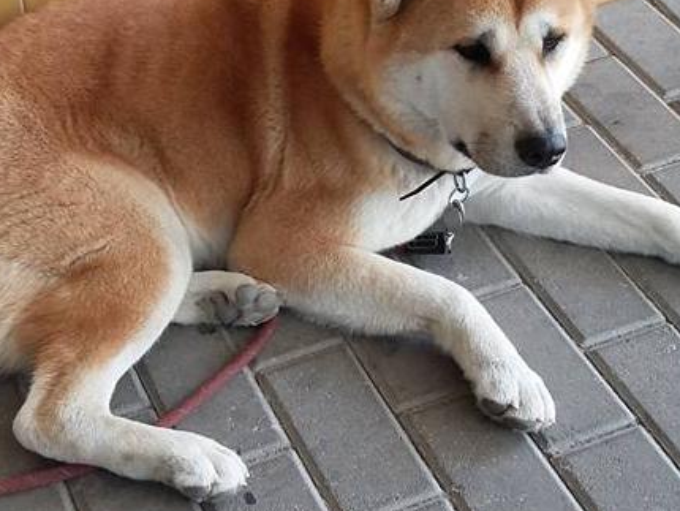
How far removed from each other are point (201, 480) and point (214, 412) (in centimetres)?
25

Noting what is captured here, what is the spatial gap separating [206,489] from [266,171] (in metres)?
0.71

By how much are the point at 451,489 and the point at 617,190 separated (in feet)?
2.88

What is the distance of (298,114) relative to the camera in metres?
2.54

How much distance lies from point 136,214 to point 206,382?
1.23 ft

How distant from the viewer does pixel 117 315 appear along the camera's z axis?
91.5 inches

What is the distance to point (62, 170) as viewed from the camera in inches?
94.2

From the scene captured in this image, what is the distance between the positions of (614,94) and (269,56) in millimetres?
1124

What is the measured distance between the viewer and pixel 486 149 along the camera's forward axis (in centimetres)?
231

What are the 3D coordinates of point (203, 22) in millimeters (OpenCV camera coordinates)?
(-293, -499, 2575)

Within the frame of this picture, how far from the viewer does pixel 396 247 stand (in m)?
2.76

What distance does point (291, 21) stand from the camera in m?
2.58

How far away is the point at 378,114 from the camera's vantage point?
244 cm

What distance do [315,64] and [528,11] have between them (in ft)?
1.57

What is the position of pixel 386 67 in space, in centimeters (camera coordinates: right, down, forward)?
(9, -36, 234)

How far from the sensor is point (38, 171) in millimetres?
2373

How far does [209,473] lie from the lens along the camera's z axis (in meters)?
2.22

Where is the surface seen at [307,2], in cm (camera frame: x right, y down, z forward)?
(-7, -54, 258)
